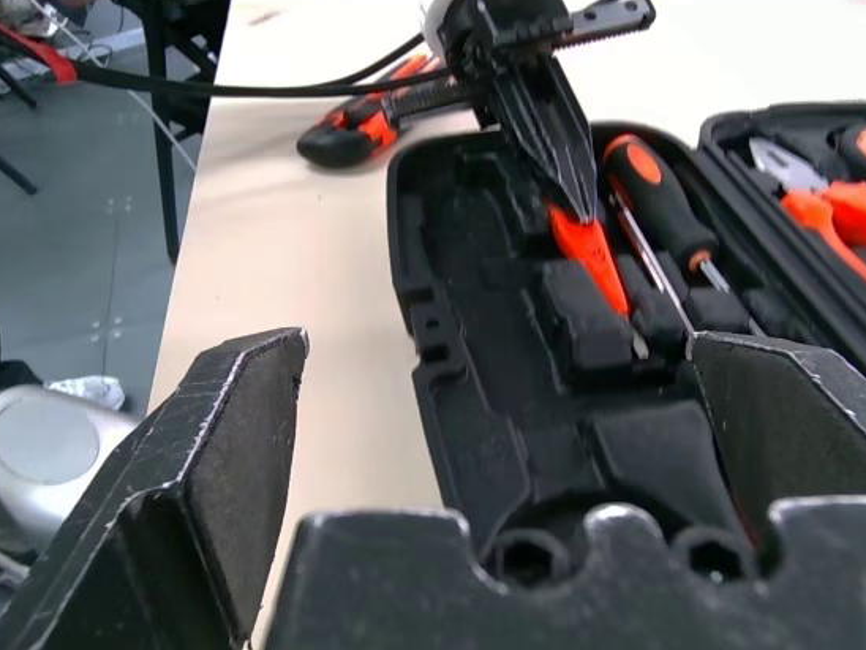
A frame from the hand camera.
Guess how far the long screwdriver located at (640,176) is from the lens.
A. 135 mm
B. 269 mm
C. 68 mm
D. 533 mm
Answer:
B.
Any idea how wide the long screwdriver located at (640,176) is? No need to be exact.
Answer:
21 mm
